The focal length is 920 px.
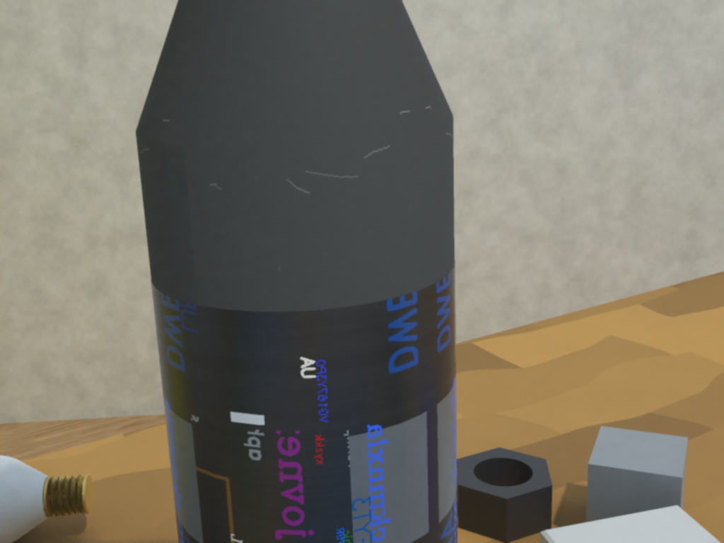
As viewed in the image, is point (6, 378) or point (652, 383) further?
point (6, 378)

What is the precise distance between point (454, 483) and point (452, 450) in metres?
0.010

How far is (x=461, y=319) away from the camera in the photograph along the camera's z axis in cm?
258.4

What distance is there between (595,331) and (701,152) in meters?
2.069

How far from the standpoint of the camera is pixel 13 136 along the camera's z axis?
2.372 meters

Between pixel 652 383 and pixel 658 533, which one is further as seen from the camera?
pixel 652 383

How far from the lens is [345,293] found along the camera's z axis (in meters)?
0.197

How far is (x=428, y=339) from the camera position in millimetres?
213

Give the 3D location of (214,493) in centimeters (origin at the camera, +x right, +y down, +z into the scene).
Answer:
(-3.5, 5.2, 21.6)

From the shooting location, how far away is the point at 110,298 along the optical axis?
2508 millimetres

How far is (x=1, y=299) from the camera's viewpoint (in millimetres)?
2491

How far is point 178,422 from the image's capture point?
220 mm

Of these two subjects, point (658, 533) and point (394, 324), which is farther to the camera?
point (658, 533)

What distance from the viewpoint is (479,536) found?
37.8 centimetres

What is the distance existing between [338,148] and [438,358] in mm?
59

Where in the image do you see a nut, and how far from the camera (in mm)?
(503, 504), 368 mm

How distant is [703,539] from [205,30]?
0.247m

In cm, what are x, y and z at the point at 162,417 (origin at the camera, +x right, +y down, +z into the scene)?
(-56.5, 41.3, 259.2)
